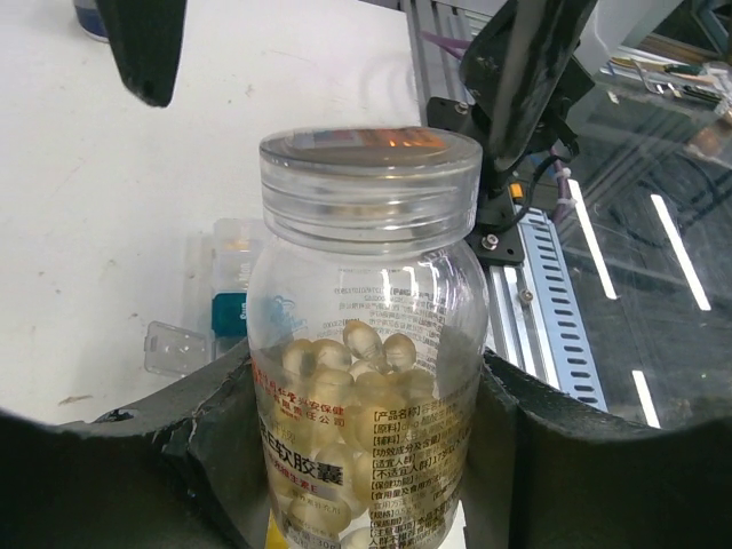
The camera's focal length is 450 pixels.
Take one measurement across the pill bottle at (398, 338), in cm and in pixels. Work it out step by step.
Actual size ≈ 5.1 cm
Edge pixels: (249, 338), (484, 338)
Size in the image = 484 − 249 = 235 px
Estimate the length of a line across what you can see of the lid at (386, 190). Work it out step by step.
Actual size ≈ 4.1 cm
Edge pixels: (263, 194), (477, 188)
Size in the image = √((477 − 263)² + (194 − 188)²) = 214 px
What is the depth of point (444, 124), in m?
0.45
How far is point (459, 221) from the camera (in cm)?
8.6
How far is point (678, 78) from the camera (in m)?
0.66
